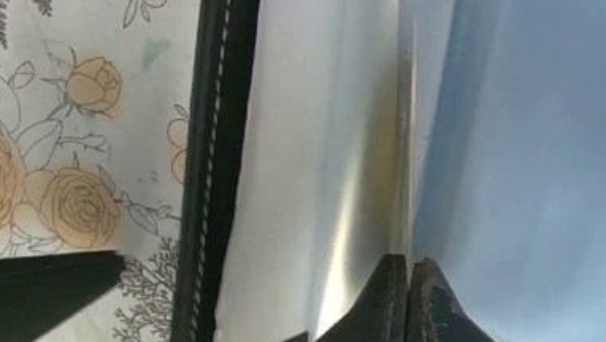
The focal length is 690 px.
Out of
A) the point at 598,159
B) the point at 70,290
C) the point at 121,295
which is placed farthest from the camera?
the point at 121,295

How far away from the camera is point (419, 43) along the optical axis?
0.155 meters

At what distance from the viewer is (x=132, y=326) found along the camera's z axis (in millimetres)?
231

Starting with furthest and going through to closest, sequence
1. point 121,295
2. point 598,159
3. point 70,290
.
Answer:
1. point 121,295
2. point 70,290
3. point 598,159

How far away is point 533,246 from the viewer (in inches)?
5.96

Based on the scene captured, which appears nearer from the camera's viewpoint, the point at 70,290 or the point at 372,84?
the point at 372,84

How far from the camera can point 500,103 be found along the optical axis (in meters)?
0.153

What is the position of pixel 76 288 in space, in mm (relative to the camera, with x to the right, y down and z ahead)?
(-64, 34, 210)

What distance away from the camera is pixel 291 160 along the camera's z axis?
14.5cm

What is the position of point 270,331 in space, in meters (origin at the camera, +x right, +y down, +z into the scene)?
(-0.007, 0.036, 0.154)

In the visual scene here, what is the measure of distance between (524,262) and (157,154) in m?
0.116

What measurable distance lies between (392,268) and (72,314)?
0.400 feet

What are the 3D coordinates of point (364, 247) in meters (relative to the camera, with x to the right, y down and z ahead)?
(0.014, 0.017, 0.148)

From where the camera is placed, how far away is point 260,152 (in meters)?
0.141

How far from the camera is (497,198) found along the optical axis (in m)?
0.154

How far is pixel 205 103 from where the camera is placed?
0.132m

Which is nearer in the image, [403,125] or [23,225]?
[403,125]

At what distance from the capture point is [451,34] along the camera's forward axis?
0.517ft

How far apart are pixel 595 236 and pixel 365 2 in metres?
0.072

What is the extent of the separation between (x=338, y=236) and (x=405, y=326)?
4.9 cm

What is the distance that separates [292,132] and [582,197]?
0.213 ft

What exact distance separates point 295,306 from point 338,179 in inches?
1.24

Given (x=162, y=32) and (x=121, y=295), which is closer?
(x=162, y=32)
